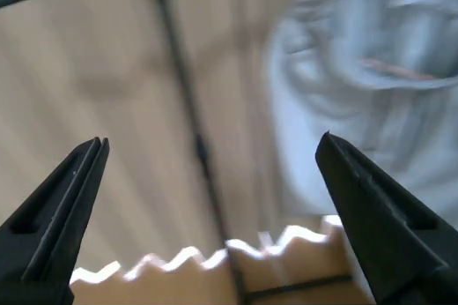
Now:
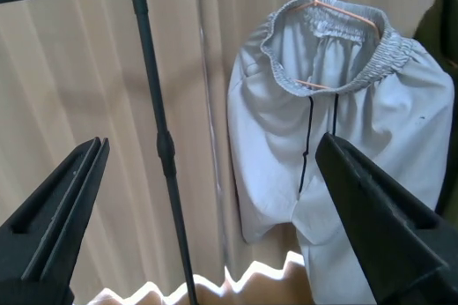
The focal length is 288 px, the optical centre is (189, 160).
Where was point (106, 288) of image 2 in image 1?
[149, 254]
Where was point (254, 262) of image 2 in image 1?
[294, 227]
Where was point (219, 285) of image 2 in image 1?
[259, 249]
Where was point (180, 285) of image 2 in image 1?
[219, 249]
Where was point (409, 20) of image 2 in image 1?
out of view
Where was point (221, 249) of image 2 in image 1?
[260, 217]
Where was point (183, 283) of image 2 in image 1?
[222, 248]
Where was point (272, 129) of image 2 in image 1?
[325, 111]
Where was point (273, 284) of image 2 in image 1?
[313, 248]
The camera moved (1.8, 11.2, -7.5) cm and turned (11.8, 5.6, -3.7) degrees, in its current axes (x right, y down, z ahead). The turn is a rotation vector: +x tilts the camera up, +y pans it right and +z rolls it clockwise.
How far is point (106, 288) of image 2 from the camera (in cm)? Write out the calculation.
Same point in image 1: (149, 254)
Lens distortion: small
Without the rotation = (149, 254) rotated by (-11.8, -5.6, 3.7) degrees = (106, 324)
Shift in y = 324 - 288 = 36 px
Pixels from centre = 324 - 160 = 164 px
Depth = (focal length × move down - pixels from centre × move ahead) / shift = (288 × 11.2 - 164 × (-7.5)) / 36 = (3225.6 - (-1230)) / 36 = 4455.6 / 36 = 123.8 cm
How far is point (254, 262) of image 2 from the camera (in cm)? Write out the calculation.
Same point in image 1: (294, 227)
Lens distortion: small
Without the rotation = (294, 227) rotated by (-11.8, -5.6, 3.7) degrees = (263, 297)
Shift in y = 297 - 262 = 35 px
Pixels from centre = 297 - 160 = 137 px
Depth = (focal length × move down - pixels from centre × move ahead) / shift = (288 × 11.2 - 137 × (-7.5)) / 35 = (3225.6 - (-1027.5)) / 35 = 4253.1 / 35 = 121.5 cm
